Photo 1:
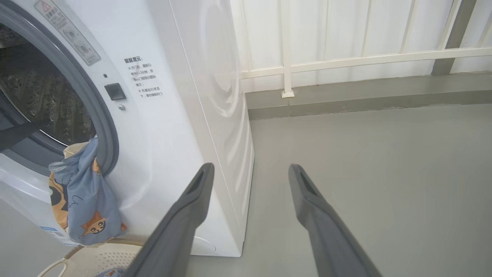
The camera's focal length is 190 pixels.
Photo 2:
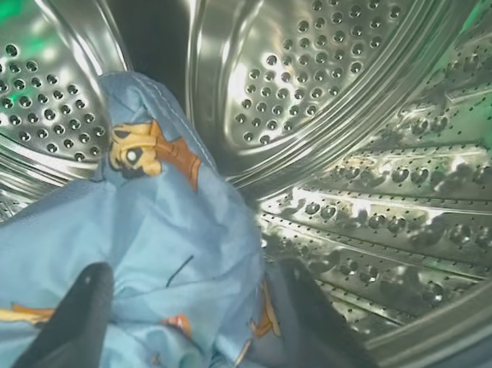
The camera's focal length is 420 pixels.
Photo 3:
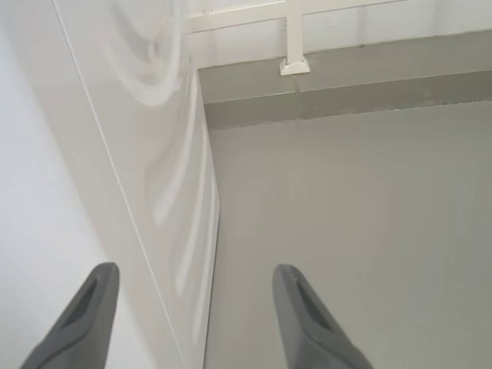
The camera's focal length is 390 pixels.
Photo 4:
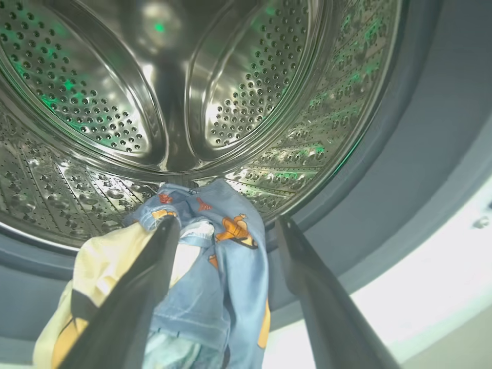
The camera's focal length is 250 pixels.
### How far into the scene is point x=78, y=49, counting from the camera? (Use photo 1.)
Roughly 0.222 m.

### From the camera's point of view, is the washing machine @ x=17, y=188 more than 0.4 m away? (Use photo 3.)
No.

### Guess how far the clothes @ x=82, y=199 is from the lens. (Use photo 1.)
Roughly 0.326 m.

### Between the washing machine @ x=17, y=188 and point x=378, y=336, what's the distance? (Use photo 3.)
Roughly 0.483 m.

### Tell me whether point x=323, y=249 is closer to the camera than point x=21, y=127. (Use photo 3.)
No.

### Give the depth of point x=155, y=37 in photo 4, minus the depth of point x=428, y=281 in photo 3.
-0.224 m.

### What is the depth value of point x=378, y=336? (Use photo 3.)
Roughly 0.518 m.

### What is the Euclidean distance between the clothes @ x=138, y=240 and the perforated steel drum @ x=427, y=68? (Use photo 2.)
Roughly 0.318 m.

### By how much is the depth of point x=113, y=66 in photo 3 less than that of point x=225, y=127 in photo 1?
0.148 m.

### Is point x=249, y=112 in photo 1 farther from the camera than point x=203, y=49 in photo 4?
Yes.

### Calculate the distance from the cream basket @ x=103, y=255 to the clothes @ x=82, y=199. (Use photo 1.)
Roughly 0.245 m.

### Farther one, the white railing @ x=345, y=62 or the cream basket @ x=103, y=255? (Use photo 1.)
The white railing.

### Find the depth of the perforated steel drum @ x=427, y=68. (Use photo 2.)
Roughly 0.374 m.

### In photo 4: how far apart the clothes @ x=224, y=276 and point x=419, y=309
Roughly 0.157 m.

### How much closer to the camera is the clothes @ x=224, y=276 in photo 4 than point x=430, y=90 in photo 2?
0.207 m.

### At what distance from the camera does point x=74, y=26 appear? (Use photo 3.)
Roughly 0.214 m.

